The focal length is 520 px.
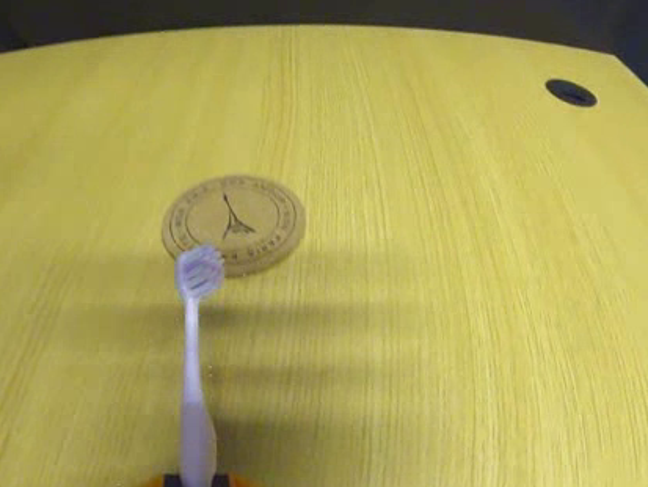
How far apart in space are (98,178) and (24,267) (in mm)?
98

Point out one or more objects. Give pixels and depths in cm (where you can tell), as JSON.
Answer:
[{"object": "yellow wooden desktop", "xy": [502, 346], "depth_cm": 25.8}, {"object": "pale toothbrush", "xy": [195, 363]}, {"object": "coaster", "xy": [234, 225], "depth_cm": 30.3}]

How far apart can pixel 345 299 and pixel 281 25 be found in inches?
16.19

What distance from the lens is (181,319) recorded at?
0.835ft

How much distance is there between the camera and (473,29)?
0.535m

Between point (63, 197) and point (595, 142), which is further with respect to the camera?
point (595, 142)

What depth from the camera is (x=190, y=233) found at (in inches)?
11.71

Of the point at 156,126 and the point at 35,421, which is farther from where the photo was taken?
the point at 156,126

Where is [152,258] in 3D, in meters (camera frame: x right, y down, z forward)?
(-0.099, 0.010, 0.283)

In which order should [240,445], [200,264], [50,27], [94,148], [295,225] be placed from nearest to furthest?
1. [200,264]
2. [240,445]
3. [295,225]
4. [94,148]
5. [50,27]

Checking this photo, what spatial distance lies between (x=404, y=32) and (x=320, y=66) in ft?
0.483

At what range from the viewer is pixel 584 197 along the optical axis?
35.3 centimetres

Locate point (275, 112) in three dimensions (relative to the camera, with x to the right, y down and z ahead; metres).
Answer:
(-0.035, -0.121, 0.398)

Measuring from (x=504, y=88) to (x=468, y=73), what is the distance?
42 millimetres

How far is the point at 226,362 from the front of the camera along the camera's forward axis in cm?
24.0

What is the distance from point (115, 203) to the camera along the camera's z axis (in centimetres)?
31.5

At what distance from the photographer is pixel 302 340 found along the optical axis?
0.252m

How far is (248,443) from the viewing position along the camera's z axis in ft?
0.688
